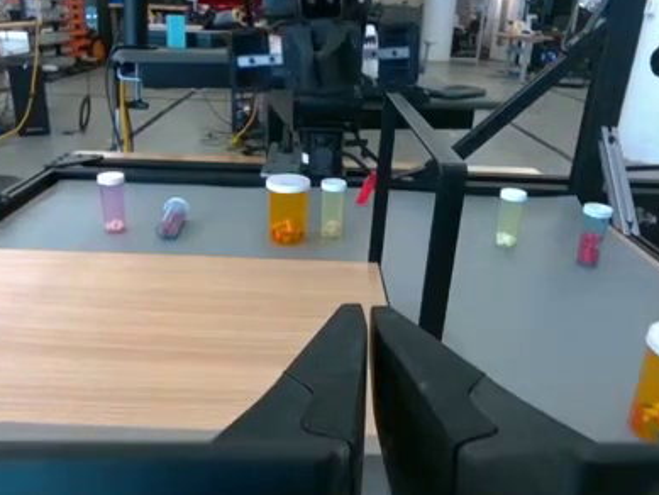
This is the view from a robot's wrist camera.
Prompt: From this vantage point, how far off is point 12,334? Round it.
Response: 34 centimetres.

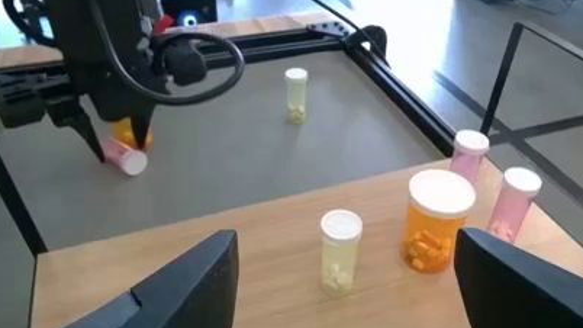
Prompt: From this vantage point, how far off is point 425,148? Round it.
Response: 55 centimetres.

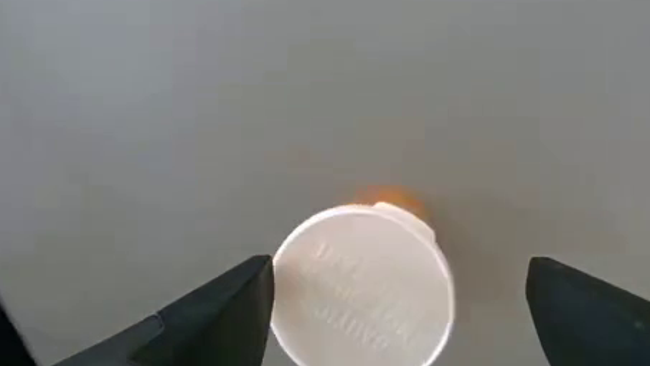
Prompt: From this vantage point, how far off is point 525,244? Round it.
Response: 16 centimetres.

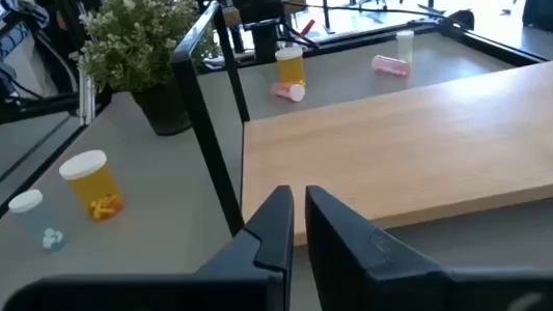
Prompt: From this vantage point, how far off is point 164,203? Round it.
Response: 38 centimetres.

